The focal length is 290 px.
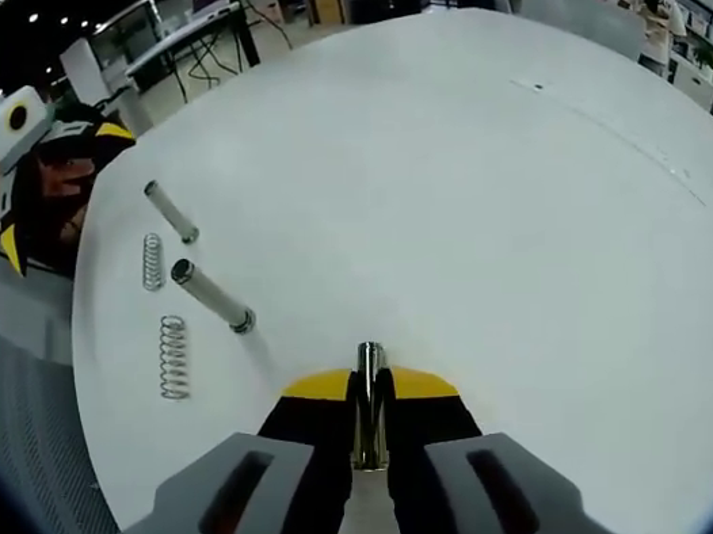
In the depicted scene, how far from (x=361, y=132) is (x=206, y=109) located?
33.0 centimetres

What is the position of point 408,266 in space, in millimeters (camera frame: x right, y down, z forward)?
(28, 0, 154)

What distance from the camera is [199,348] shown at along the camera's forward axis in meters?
0.15

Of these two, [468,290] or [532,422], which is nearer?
[532,422]

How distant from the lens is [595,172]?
164 mm

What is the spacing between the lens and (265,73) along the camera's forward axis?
422mm

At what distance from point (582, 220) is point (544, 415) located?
0.415 feet

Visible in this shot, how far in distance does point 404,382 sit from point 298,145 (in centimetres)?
22.2

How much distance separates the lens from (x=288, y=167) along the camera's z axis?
0.744 feet

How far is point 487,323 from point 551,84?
13.70 inches

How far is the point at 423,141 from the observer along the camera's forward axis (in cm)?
21.3

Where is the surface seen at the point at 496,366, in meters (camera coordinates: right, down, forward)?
(0.064, 0.047, 0.116)

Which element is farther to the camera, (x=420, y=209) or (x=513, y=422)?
(x=420, y=209)

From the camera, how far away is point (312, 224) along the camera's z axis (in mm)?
184

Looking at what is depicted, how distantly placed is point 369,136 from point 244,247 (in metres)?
0.14

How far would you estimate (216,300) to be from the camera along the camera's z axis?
0.13 m

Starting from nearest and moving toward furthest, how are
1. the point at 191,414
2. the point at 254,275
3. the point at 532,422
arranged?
the point at 532,422
the point at 191,414
the point at 254,275

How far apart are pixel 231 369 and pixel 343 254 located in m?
0.09

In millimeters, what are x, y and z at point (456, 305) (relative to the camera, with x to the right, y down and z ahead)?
(50, 20, 137)

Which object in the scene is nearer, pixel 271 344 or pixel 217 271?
pixel 271 344

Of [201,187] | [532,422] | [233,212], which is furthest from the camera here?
[201,187]

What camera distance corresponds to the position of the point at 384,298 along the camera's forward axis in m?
0.15

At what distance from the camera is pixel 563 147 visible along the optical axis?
0.18 meters
